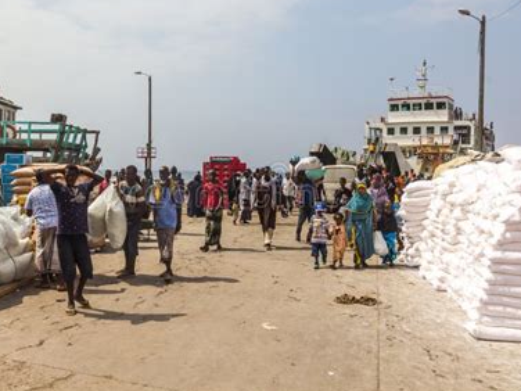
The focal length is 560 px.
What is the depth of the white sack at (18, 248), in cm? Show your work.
Edge pixels: (7, 252), (32, 241)
Real size ≈ 37.2 cm
Apparent size = √((32 − 7)² + (252 − 241)²) = 27 px
Depth = focal length × real size / apparent size = 560 × 37.2 / 27 = 771.6 cm
